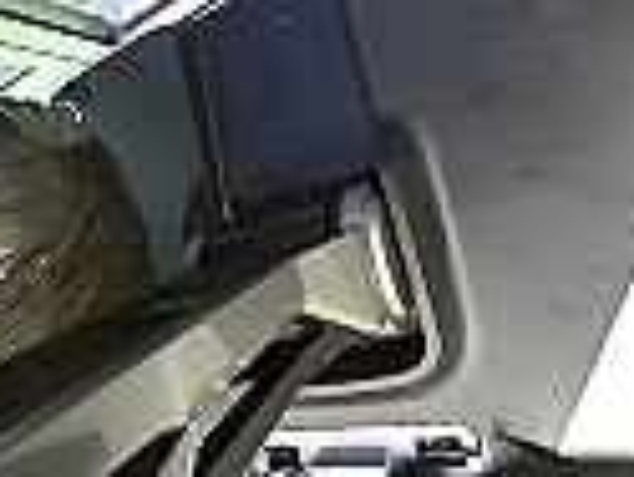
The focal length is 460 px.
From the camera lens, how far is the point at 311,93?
451 mm

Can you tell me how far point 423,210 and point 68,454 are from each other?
336 millimetres

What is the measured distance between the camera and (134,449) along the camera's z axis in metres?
0.145

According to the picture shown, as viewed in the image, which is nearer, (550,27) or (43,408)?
(43,408)

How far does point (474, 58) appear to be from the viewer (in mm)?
392

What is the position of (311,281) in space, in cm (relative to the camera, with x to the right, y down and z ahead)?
(-0.4, 2.7, 29.0)

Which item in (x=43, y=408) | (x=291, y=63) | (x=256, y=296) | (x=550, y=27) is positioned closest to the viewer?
(x=43, y=408)

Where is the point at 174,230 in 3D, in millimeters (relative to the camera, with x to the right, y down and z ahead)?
(-167, -9, 528)

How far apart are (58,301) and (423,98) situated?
324 millimetres

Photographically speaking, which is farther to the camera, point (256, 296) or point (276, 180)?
point (276, 180)

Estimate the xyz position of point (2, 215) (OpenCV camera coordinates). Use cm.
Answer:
(-16.8, -1.2, 23.3)

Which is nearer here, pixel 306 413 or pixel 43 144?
pixel 43 144

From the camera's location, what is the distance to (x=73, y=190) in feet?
0.875

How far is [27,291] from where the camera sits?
23.7 centimetres

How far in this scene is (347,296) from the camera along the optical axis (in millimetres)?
322

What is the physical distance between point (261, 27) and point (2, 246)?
345 millimetres

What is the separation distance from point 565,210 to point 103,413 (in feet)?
1.201

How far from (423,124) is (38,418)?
362 mm

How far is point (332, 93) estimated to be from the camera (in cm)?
44.0

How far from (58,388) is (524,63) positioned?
39.6 cm

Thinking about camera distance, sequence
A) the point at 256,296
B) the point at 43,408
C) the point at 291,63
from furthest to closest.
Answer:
1. the point at 291,63
2. the point at 256,296
3. the point at 43,408

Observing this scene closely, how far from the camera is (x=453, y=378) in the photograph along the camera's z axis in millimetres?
405

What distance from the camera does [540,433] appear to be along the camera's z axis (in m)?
0.391
